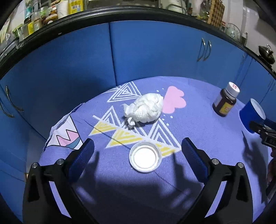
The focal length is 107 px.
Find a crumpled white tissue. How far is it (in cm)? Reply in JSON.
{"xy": [146, 110], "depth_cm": 15.0}
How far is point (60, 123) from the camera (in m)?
0.157
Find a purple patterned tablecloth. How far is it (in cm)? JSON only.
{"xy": [198, 137], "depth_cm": 14.9}
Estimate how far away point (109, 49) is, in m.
0.221
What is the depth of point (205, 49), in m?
0.331
